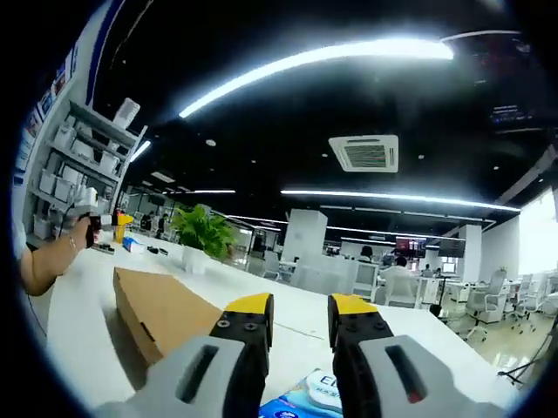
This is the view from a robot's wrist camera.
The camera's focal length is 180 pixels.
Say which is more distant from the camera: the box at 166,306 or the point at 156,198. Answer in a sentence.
Of the box at 166,306 and the point at 156,198, the one with the larger depth is the point at 156,198.
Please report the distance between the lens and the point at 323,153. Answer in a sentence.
Measured from the camera, the point at 323,153 is 2.99 m away.
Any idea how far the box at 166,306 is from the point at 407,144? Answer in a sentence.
The distance from the box at 166,306 to the point at 407,144 is 2.97 m.
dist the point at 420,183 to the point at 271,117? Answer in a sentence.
The point at 271,117 lies at a distance from the point at 420,183 of about 2.97 m.
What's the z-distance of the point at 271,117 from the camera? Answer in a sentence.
From where the picture was taken, the point at 271,117 is about 2.37 m away.
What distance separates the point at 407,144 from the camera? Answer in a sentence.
The estimated depth of the point at 407,144 from the camera is 2.18 m.
